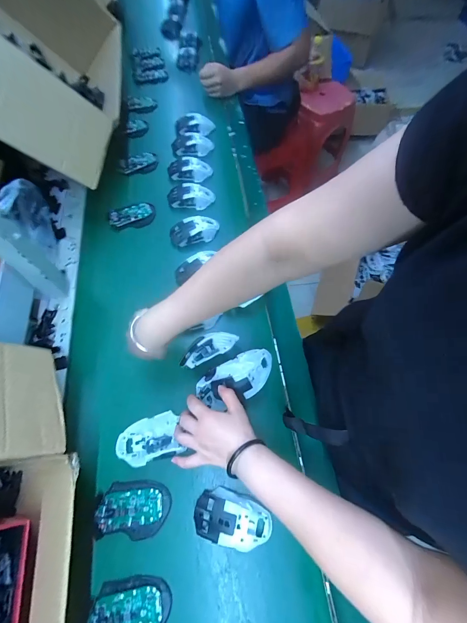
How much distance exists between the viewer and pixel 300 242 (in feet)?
0.971

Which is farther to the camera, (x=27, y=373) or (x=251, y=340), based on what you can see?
(x=251, y=340)

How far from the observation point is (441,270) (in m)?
0.199

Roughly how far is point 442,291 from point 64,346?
1.960 ft

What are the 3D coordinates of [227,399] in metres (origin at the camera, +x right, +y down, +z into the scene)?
(-0.010, 0.135, 0.429)

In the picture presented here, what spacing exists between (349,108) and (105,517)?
1.858 meters

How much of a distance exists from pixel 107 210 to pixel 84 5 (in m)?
0.679

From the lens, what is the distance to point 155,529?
0.428 meters

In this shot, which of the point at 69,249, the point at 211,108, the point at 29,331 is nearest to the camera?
the point at 29,331

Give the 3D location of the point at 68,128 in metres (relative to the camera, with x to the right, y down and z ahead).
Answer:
(-0.333, -0.369, 0.561)

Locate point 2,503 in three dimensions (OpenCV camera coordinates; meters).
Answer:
(-0.324, 0.268, 0.393)

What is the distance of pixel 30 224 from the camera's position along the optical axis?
1.940 ft

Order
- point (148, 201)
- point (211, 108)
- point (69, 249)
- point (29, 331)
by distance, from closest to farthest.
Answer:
1. point (29, 331)
2. point (69, 249)
3. point (148, 201)
4. point (211, 108)

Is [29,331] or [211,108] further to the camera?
[211,108]

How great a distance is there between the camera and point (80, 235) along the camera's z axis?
654 mm

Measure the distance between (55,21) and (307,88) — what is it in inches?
42.19

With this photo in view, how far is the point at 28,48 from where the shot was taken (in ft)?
2.268

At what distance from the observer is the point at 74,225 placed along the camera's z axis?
0.666m

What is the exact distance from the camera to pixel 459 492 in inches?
7.22

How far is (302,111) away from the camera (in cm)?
128.7

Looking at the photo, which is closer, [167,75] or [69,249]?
[69,249]

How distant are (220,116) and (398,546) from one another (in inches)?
41.46

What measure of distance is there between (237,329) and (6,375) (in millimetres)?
384
